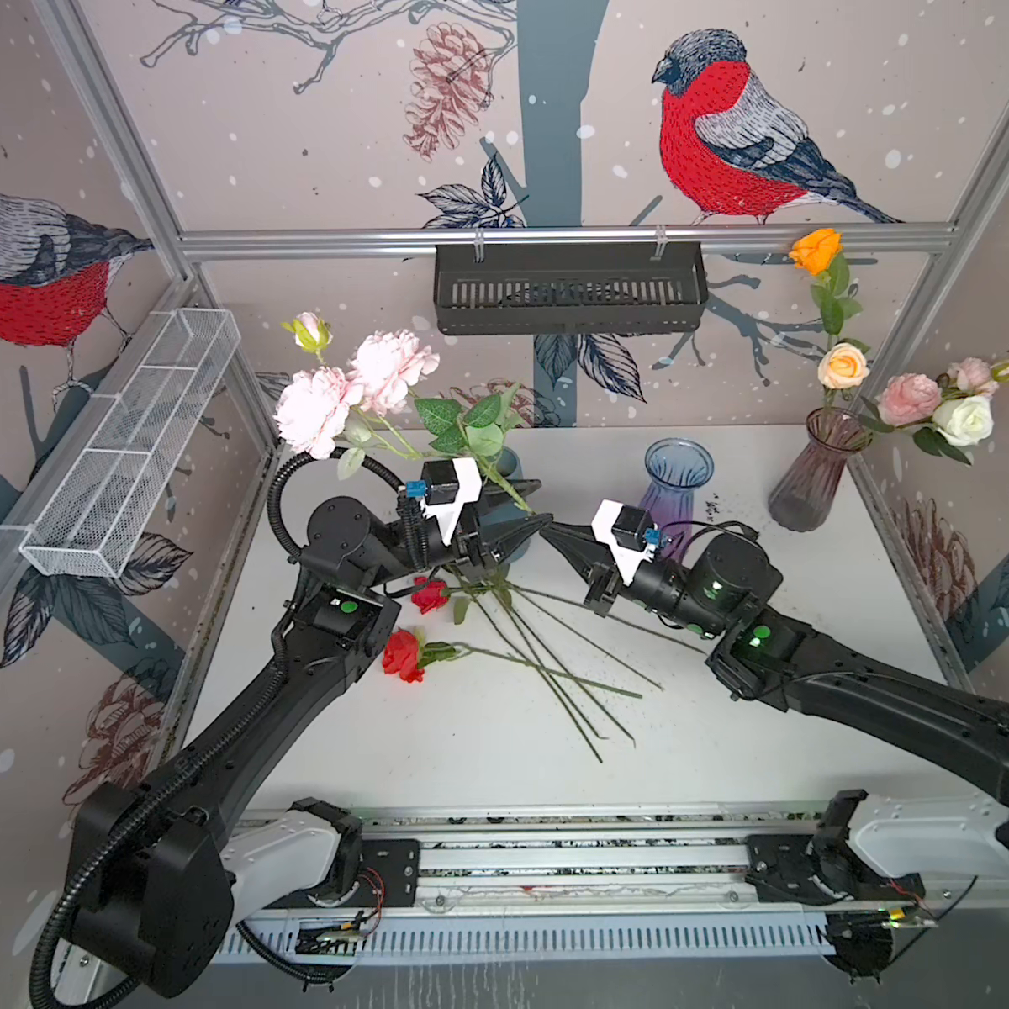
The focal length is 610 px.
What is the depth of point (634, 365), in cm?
119.7
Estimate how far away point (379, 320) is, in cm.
110.0
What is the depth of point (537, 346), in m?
1.154
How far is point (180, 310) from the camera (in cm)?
93.2
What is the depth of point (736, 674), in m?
0.567
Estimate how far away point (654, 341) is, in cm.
115.1
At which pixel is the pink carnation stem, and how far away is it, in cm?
(911, 398), 82.9 cm
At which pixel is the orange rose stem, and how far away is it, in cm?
(816, 250), 90.5 cm
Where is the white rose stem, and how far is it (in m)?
(958, 423), 0.668 m
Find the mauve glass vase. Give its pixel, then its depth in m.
(800, 499), 1.062 m
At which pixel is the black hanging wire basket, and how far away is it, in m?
(515, 293), 1.096 m
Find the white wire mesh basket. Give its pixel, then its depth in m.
(175, 362), 0.919 m
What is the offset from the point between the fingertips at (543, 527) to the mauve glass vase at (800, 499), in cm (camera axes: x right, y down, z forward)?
45.6, -2.0, 40.8
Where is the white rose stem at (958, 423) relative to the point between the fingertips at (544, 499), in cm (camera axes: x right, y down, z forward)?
45.4, -8.3, 4.2
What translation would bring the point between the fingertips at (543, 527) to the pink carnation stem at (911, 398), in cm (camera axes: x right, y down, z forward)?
50.2, -16.2, 17.5
